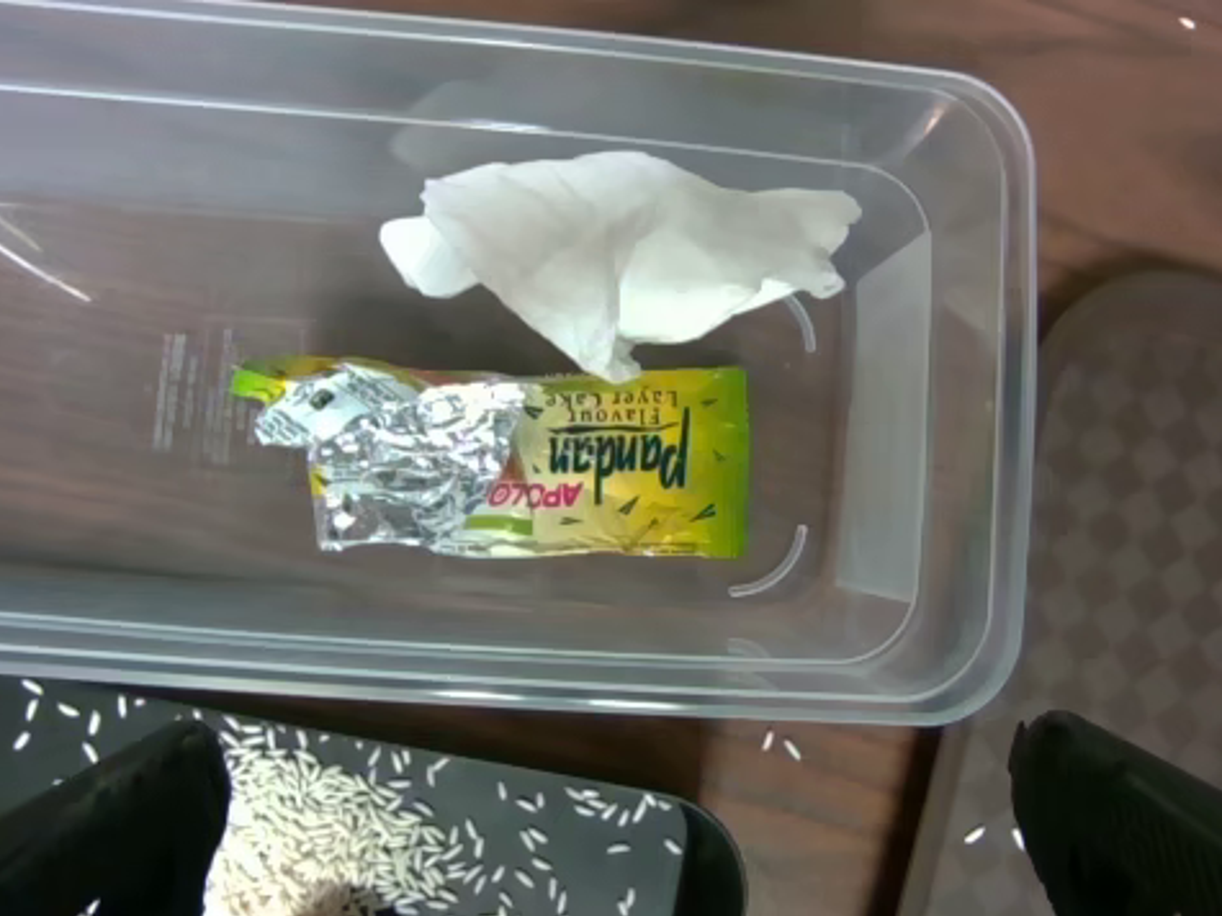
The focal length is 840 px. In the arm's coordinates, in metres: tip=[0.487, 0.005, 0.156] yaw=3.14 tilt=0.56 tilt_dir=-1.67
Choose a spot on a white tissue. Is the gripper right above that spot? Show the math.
White tissue: pixel (629, 253)
Where the gripper would land: (594, 674)
Error right in the picture ≈ 0.008 m
Error up in the picture ≈ 0.097 m
Picture right, in the arm's axes = (cos(yaw), sin(yaw)) = (cos(3.14), sin(3.14)) = (-1.000, 0.002)
Picture up, in the arm's axes = (-sin(yaw), cos(yaw)) = (-0.002, -1.000)
Move = error right × picture right + error up × picture up = 0.008 × (-1.000, 0.002) + 0.097 × (-0.002, -1.000) = (-0.008, -0.097) m
New position = tip + move = (0.487, 0.005) + (-0.008, -0.097) = (0.479, -0.092) m
Length of the move = √((-0.008)² + (-0.097)²) = 0.097 m
Lined up (within 0.02 m)? 0.097 ≥ 0.02, so no
